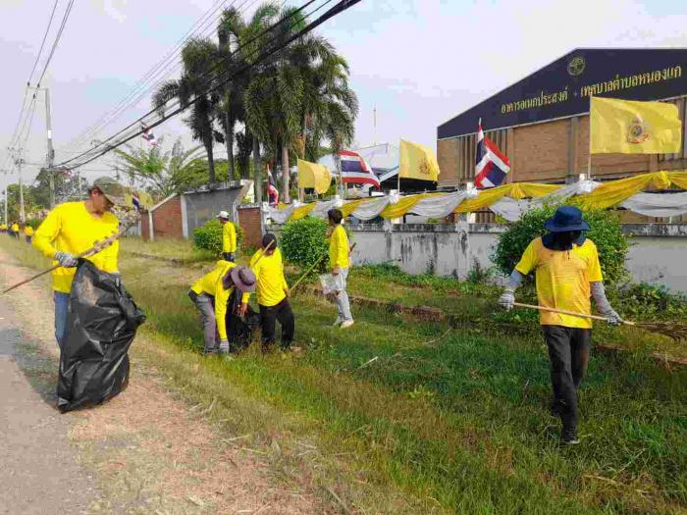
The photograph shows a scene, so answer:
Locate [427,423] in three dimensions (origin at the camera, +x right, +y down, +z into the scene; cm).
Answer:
(62, 122, 380)

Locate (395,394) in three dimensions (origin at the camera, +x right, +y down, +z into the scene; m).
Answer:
(0.44, 1.18, 4.46)

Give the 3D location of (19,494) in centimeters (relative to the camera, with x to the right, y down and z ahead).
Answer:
(-169, 124, 270)

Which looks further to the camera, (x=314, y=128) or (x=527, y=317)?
(x=314, y=128)

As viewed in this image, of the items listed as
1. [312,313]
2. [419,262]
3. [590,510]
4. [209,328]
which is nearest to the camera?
[590,510]

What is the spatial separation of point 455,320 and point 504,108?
15072 millimetres

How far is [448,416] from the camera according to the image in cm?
396

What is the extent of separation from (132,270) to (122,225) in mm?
12182

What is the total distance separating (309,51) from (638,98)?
12.2m

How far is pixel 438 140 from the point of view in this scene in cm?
2231

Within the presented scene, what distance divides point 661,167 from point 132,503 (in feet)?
56.5

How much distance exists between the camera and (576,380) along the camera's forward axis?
3.78 m

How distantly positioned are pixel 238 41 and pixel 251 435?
21.1 metres

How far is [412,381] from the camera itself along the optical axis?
483cm

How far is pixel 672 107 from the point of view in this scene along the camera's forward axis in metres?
8.93

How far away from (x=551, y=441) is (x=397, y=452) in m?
1.06

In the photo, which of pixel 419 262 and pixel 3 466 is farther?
pixel 419 262

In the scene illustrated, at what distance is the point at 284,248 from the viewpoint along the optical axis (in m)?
10.7

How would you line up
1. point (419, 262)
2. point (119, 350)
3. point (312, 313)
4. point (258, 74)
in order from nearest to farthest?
point (119, 350), point (312, 313), point (419, 262), point (258, 74)

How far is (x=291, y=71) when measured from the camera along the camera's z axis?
20.3 meters

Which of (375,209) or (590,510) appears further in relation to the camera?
(375,209)

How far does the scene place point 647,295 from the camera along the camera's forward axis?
6.86 meters

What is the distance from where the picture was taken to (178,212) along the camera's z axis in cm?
2523
